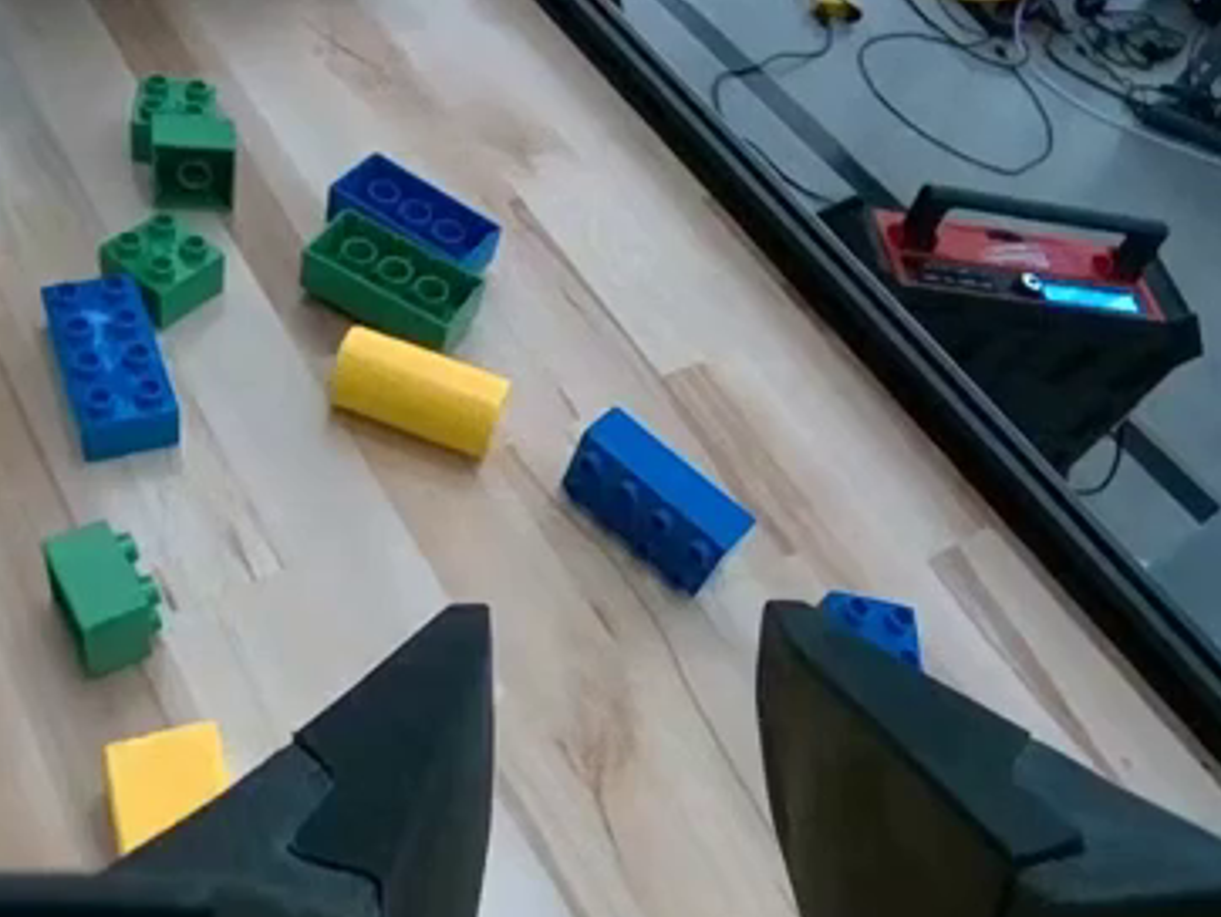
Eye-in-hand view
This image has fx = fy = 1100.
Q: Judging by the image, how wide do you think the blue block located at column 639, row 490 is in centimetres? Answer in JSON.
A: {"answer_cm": 3.3}
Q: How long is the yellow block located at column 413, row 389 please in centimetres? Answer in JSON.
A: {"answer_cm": 5.9}
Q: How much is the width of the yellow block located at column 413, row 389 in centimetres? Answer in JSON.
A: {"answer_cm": 3.0}
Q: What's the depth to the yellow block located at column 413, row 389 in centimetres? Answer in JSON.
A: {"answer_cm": 38.4}
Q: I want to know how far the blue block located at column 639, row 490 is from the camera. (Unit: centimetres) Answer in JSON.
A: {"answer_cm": 37.5}
